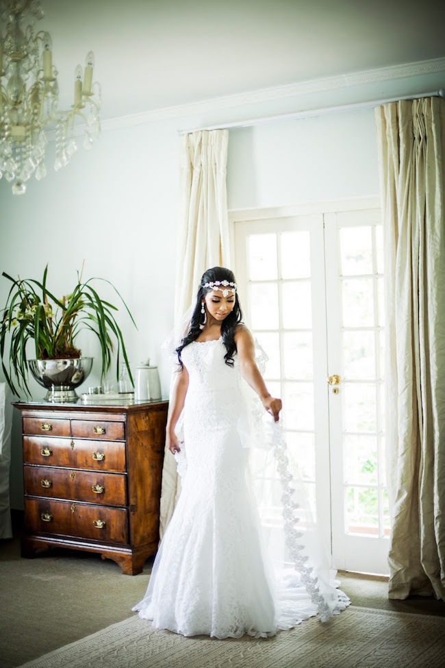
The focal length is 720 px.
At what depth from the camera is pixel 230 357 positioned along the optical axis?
12.2 feet

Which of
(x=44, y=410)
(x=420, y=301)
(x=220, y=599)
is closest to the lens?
(x=220, y=599)

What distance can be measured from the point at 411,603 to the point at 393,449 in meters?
0.80

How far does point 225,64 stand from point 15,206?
233 cm

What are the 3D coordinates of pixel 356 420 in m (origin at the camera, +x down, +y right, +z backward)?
(0.53, 0.82, -4.41)

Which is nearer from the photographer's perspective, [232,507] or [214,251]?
[232,507]

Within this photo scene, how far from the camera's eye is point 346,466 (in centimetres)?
443

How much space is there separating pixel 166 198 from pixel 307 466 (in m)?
2.00

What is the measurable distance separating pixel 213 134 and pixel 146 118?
1.98ft

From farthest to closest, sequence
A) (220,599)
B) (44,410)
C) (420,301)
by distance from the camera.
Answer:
(44,410) → (420,301) → (220,599)

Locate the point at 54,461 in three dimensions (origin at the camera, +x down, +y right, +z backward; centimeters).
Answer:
(82, -108, -464)

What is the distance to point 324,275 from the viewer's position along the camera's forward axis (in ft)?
14.6

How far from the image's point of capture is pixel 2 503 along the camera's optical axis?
5129 mm

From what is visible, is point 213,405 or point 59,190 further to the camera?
point 59,190

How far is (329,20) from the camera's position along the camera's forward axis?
3.49 meters

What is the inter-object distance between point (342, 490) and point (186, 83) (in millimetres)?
2636

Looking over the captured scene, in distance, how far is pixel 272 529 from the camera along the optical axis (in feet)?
12.5

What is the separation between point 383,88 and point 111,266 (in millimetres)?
2183

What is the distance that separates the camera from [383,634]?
131 inches

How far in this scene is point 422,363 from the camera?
391 centimetres

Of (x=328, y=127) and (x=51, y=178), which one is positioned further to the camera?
(x=51, y=178)

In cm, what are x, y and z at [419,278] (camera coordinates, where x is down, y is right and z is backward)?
(-30, 108, -395)

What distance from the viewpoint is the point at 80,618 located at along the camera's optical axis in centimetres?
362
